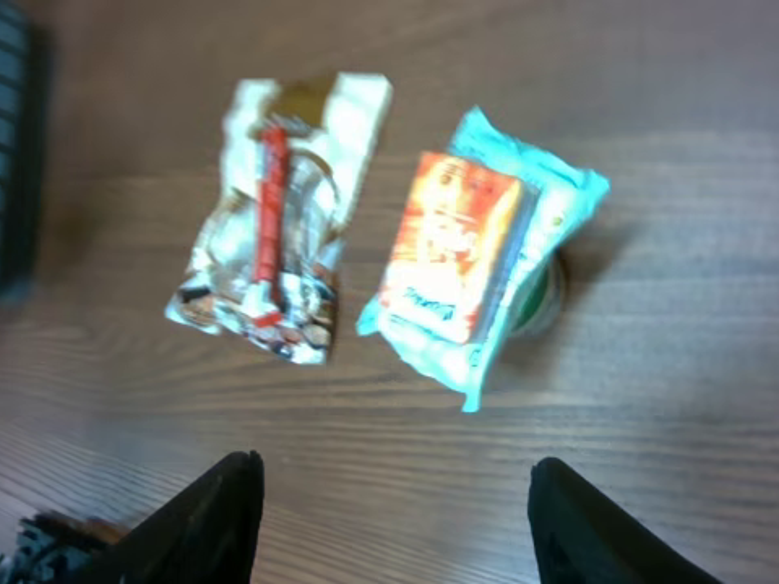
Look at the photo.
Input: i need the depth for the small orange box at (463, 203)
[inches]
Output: approx. 8.9 in
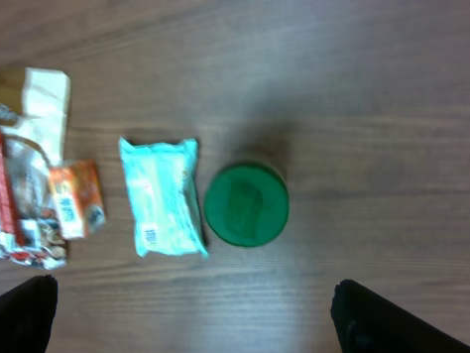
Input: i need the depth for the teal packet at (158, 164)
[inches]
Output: approx. 12.2 in
